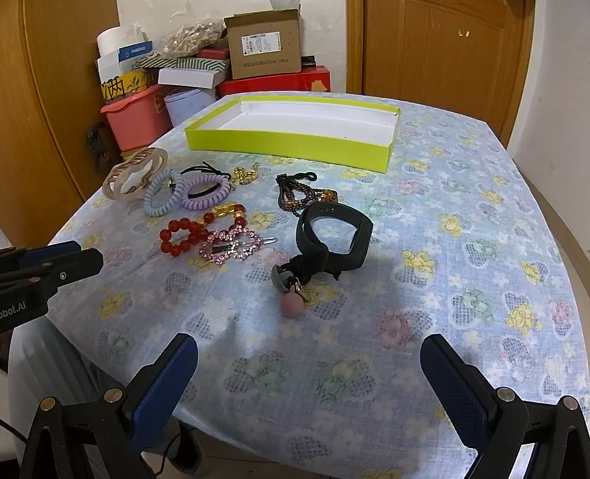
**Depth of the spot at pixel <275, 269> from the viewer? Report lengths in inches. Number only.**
6.8

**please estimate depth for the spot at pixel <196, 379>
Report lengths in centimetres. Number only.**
13.8

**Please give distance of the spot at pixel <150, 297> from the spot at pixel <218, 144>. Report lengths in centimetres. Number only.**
22.8

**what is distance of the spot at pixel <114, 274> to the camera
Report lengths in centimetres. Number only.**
20.4

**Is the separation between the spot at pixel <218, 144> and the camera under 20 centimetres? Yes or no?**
no

